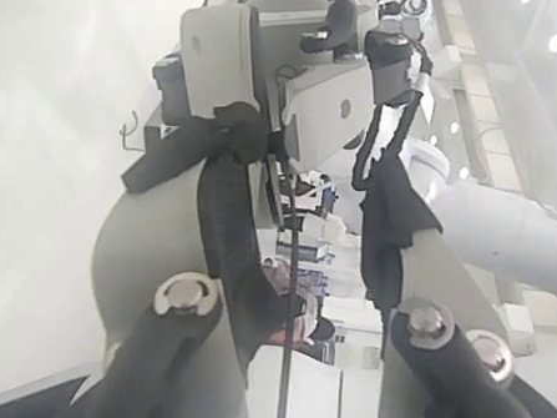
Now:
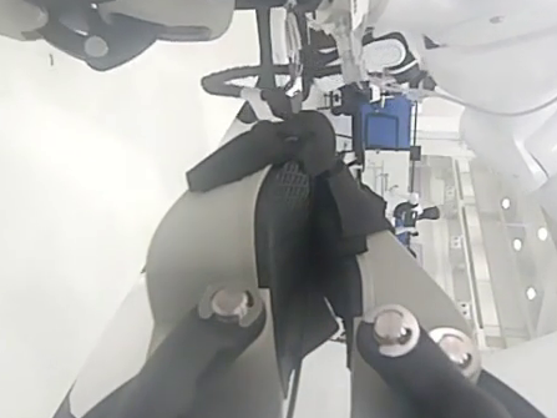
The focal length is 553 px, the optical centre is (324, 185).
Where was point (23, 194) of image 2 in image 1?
out of view
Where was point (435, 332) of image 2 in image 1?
moved
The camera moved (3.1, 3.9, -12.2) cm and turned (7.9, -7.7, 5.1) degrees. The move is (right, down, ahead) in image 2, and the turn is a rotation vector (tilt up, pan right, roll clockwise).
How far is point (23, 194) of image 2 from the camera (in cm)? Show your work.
Same point in image 1: out of view, so can't triangulate
Depth ≈ 34.6 cm
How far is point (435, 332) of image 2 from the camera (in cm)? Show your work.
Same point in image 1: it moved, so can't triangulate
Depth ≈ 9.0 cm
